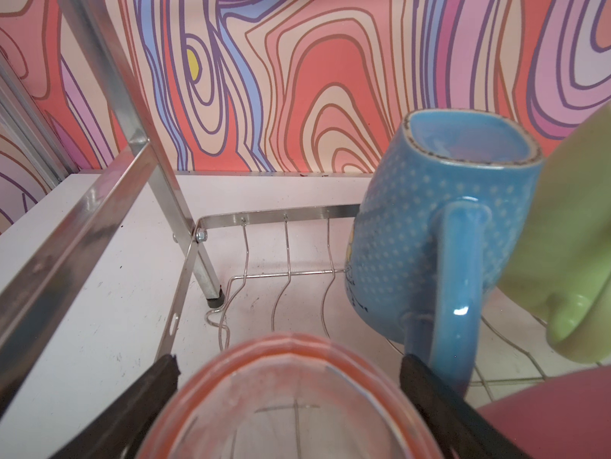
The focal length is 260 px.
Q1. Depth reading at the spot at (218, 110)? [cm]
A1. 35.3

Q2. What's the depth of the spot at (80, 159) in this frame? [cm]
A2. 40.9

Q3. Give a pixel on a blue mug, and its distance along the optical axis in cm. Answer "none" if you can't see it.
A3. (414, 238), 11.9 cm

Q4. Where in the image do you see the pale-green mug, and how far from the camera (in cm)? Answer "none" if you can't see it.
A4. (573, 238), 14.2 cm

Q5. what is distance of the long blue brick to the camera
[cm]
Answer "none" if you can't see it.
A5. none

